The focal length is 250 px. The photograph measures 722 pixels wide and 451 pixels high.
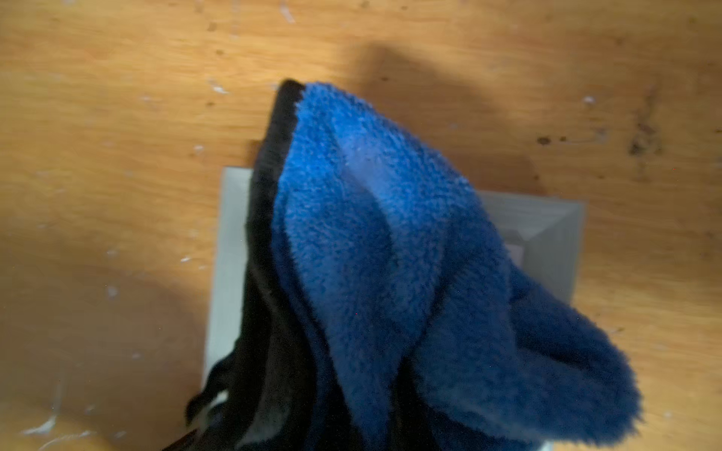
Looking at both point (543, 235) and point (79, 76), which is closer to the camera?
point (543, 235)

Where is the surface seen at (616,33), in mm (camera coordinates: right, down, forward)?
(105, -73, 103)

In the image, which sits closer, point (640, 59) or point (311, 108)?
point (311, 108)

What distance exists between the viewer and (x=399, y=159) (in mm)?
68

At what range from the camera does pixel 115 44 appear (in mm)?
142

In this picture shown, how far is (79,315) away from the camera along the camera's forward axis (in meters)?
0.15

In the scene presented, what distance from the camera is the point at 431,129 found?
0.378 feet

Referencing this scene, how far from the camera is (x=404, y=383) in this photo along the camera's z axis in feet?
0.20

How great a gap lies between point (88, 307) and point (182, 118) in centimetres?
11.8

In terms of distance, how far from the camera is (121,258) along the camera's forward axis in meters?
0.14

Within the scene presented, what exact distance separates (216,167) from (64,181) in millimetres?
102

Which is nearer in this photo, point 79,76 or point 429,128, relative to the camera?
point 429,128

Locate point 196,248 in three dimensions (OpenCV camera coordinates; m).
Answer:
(-0.088, 0.012, 0.136)

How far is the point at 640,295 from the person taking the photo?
103 mm

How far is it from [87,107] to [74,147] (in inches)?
0.92

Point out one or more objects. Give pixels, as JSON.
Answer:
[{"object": "cloth", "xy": [371, 254]}]

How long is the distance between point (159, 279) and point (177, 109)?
8.8 cm

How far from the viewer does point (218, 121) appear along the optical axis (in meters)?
0.13
